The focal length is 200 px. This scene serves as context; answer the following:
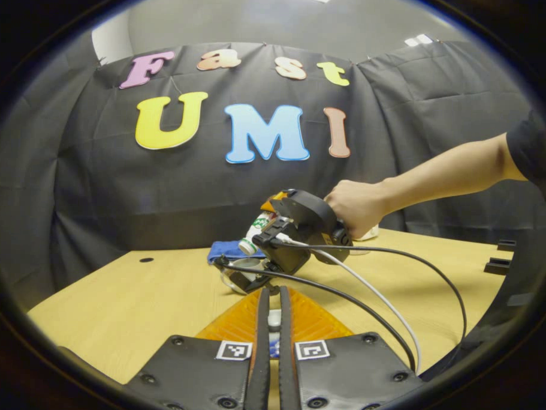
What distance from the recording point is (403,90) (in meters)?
0.764

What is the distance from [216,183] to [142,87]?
797 mm

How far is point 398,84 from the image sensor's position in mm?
780

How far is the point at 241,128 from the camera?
0.801 metres

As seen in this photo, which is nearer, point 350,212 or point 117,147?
point 350,212

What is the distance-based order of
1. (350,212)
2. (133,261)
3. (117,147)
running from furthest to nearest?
(117,147)
(133,261)
(350,212)

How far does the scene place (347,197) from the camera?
0.288 meters

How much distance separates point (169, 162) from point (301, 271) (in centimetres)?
70.7

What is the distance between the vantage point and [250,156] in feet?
2.656

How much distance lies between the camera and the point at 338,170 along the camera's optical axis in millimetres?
940

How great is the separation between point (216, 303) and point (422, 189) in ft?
1.481

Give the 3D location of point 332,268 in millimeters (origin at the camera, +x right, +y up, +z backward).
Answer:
(165, -200, -487)

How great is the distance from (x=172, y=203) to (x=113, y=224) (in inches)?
13.68

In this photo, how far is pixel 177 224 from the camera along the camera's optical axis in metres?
0.746

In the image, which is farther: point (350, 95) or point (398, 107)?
point (350, 95)

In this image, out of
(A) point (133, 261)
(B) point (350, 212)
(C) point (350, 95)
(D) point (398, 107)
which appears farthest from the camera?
(C) point (350, 95)

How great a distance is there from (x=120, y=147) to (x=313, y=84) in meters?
1.126

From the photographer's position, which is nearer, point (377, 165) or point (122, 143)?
point (122, 143)

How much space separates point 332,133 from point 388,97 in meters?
0.542

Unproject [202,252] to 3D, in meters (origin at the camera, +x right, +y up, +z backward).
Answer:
(-0.285, -0.219, -0.722)

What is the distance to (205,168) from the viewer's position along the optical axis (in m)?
0.765

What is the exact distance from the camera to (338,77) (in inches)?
38.44

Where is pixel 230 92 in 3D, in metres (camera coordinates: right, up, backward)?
(-0.214, 0.648, -0.798)
